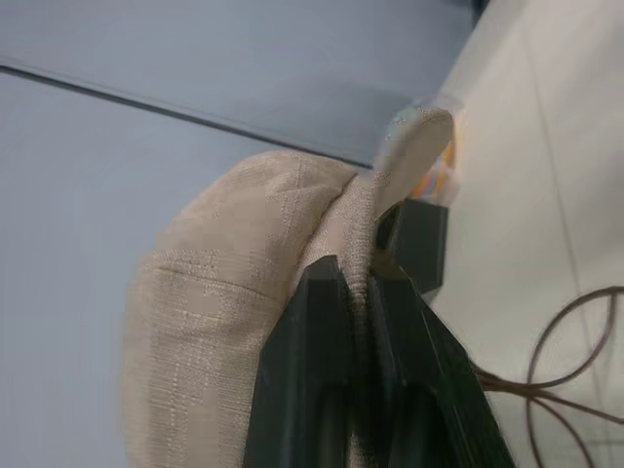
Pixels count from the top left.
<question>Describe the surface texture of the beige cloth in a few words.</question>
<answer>woven, with visible stitched seams</answer>
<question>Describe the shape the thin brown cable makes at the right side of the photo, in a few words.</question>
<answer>a curved loop</answer>
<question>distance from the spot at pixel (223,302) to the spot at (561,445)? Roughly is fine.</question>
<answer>33 cm.</answer>
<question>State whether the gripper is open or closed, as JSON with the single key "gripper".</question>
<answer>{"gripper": "closed"}</answer>
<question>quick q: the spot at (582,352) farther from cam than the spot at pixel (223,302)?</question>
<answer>Yes.</answer>
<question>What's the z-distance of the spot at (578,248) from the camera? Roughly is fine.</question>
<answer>33 cm.</answer>
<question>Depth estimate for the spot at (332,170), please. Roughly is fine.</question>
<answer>16 cm.</answer>
